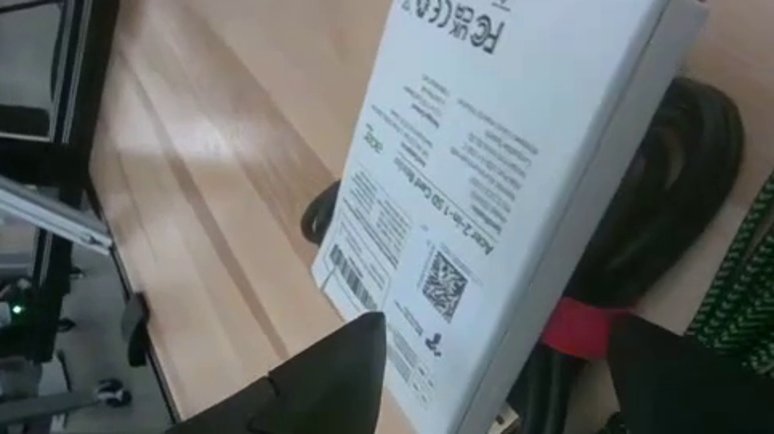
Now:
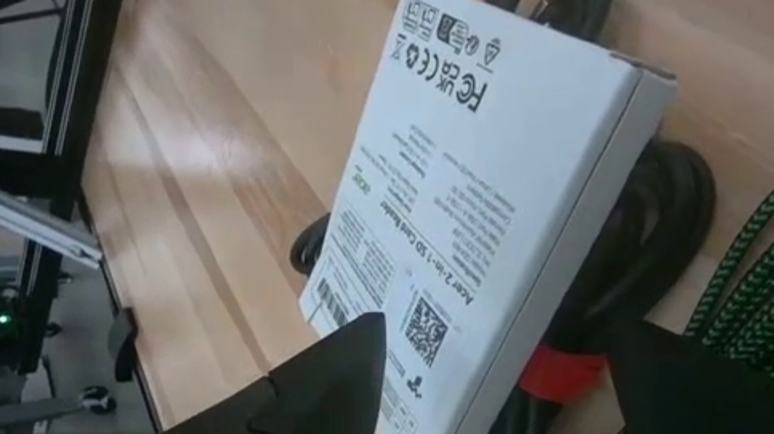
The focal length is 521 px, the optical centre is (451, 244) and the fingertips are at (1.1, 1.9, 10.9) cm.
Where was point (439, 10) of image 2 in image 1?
out of view
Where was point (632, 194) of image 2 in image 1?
[656, 138]
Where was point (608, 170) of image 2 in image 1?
[635, 101]
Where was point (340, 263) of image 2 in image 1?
[353, 227]
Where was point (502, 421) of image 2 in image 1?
[523, 381]
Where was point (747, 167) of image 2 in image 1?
out of view
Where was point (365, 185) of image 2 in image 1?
[377, 144]
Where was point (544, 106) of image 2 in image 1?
[565, 39]
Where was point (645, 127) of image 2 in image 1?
[674, 53]
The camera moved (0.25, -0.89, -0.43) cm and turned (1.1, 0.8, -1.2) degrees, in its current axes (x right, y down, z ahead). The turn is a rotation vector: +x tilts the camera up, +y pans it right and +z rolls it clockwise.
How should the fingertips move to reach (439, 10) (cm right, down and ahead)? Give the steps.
In image 1: out of view, so can't triangulate
Estimated depth: about 12.9 cm
Right of the camera = (x - centre x) * depth / focal length = (439 - 451) * 12.9 / 521 = -0.3 cm
Down from the camera = (y - centre y) * depth / focal length = (10 - 244) * 12.9 / 521 = -5.8 cm
Offset = (right, down, depth) - fingertips = (-0.3, -5.8, 12.9) - (1.1, 1.9, 10.9) = (-1.4, -7.7, 2.0) cm
Between the fingers? no
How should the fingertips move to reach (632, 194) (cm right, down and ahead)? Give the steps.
In image 1: (656, 138)
Lens distortion: small
Corrected for the turn = (656, 138) rotated by (-1.1, -0.8, 1.2) degrees = (649, 153)
Disparity in y = 153 - 194 = -41 px
Pixels from centre = 153 - 244 = -91 px
Depth = (focal length * move down - pixels from centre * move ahead) / disparity = (521 * (-0.89) - (-91) * (-0.43)) / (-41) = (-463.69 - 39.13) / (-41) = -502.82 / (-41) = 12.3 cm
Right of the camera = (x - centre x) * depth / focal length = (632 - 451) * 12.3 / 521 = 4.3 cm
Down from the camera = (y - centre y) * depth / focal length = (194 - 244) * 12.3 / 521 = -1.2 cm
Offset = (right, down, depth) - fingertips = (4.3, -1.2, 12.3) - (1.1, 1.9, 10.9) = (3.2, -3.1, 1.4) cm
Between the fingers? no
